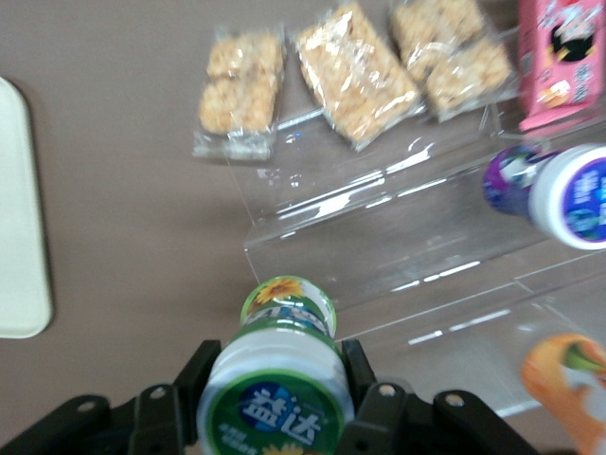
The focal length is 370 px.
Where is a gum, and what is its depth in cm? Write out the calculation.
Position in the image: (276, 403)
Edges: (213, 365), (343, 365)
Size in the image = 343 - 213 = 130 px
Physical size ≈ 4.3 cm
Depth = focal length × physical size / size in the image = 370 × 4.3 / 130 = 12.2 cm
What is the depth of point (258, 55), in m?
0.30
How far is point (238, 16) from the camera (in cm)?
32.3
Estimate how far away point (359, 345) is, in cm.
13.9
